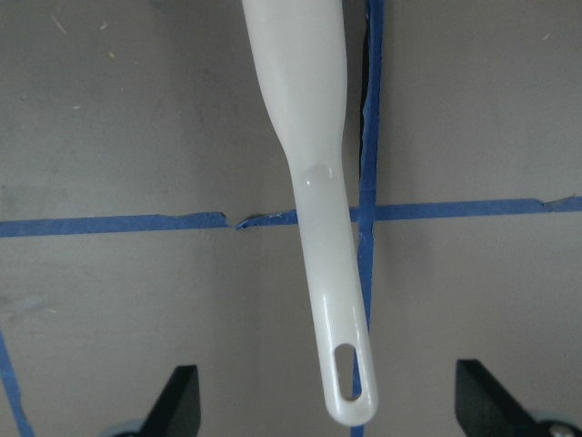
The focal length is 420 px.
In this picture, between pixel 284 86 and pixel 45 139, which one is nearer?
pixel 284 86

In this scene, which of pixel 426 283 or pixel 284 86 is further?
pixel 426 283

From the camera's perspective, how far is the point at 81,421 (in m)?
0.296

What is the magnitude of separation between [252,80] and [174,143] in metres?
0.054

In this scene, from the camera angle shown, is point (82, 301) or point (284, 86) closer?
point (284, 86)

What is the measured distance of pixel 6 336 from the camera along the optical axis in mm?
267

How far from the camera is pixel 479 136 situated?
234mm

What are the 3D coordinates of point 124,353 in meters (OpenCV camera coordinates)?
(-0.110, 0.088, 0.276)

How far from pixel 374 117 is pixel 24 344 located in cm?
25.9

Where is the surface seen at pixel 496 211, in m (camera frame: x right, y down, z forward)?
(0.122, -0.005, 0.251)

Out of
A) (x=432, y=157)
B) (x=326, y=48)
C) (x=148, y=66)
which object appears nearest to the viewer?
(x=326, y=48)

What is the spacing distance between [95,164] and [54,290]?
8.7 centimetres

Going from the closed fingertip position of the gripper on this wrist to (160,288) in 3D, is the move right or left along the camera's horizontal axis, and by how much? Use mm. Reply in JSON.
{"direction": "left", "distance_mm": 93}

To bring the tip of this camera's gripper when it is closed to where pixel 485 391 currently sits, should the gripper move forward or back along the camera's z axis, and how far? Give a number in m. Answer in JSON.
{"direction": "back", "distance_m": 0.037}

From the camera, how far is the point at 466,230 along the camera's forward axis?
0.255 meters

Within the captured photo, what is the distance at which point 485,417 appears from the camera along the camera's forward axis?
123 mm

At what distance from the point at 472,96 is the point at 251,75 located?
0.387 ft

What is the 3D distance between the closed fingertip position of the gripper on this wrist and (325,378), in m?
0.035

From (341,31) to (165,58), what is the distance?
94 millimetres

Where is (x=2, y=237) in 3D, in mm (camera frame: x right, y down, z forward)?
(-167, 10, 243)

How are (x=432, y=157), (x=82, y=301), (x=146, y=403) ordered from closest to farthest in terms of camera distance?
(x=432, y=157), (x=82, y=301), (x=146, y=403)

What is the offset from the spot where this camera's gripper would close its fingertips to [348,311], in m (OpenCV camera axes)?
(0.013, -0.017, 0.028)

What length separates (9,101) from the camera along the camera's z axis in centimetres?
21.6

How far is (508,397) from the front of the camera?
11.7 centimetres

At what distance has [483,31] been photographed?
214mm

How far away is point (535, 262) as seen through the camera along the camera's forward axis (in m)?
0.265
